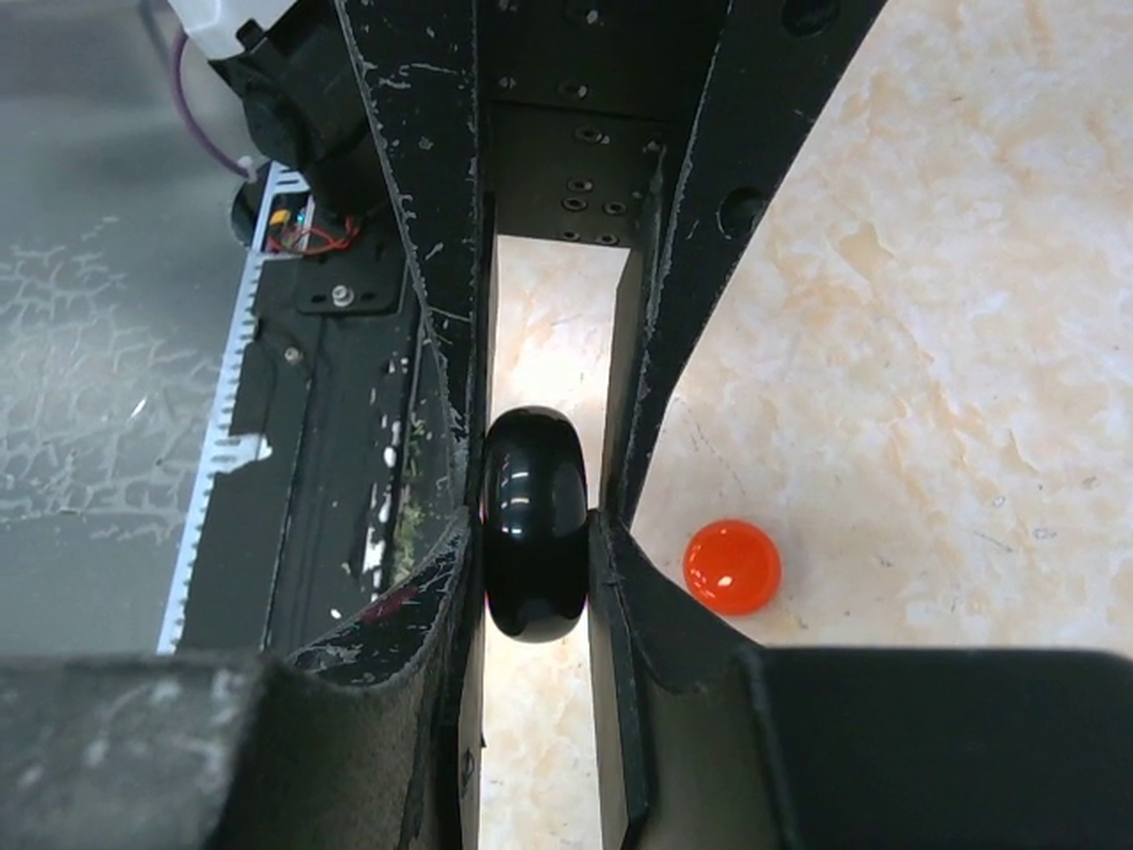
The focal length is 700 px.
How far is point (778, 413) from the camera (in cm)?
39.3
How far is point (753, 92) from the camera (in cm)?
9.9
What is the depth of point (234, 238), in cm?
49.5
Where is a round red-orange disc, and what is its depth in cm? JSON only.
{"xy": [733, 571], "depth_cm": 34.7}
